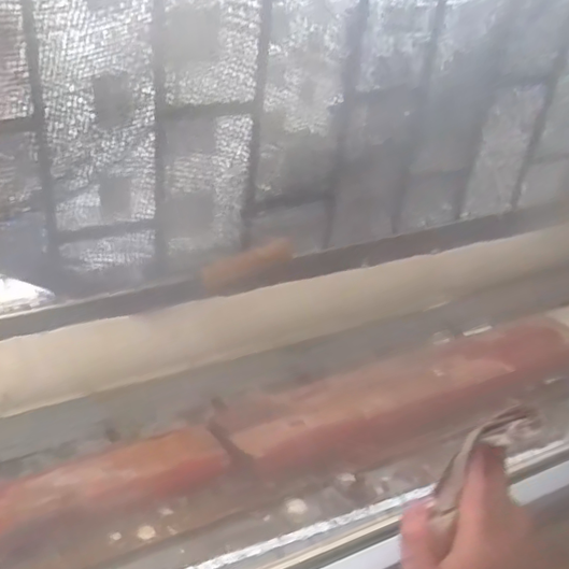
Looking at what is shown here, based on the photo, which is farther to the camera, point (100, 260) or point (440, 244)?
point (440, 244)

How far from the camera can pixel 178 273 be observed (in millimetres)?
809

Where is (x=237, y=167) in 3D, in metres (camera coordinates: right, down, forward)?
(-0.061, -0.133, 0.802)

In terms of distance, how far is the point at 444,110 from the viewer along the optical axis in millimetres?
939

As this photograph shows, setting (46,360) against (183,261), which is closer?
(46,360)

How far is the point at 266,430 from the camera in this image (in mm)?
648

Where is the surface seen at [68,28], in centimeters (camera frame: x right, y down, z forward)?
(-20.2, -23.0, 62.4)

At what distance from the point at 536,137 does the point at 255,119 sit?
547 mm

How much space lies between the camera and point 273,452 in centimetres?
62.6

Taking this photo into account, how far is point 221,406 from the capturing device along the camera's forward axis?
0.705m

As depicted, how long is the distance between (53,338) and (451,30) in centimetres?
60.1

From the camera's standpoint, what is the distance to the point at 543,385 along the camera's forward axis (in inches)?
35.09

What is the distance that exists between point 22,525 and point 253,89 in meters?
0.528

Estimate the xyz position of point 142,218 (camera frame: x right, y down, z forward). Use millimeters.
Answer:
(-166, -72, 749)

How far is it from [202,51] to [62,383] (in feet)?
1.209

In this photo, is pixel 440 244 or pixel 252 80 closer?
pixel 252 80

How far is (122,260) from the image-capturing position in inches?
29.36

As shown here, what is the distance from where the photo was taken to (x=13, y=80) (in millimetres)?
614

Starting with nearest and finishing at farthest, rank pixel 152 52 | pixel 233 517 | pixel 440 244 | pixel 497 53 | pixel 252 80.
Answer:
pixel 233 517, pixel 152 52, pixel 252 80, pixel 497 53, pixel 440 244

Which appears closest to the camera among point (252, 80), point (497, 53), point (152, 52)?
point (152, 52)

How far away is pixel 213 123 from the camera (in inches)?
29.87

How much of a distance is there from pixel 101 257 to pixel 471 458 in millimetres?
459

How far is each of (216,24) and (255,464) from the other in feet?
1.449
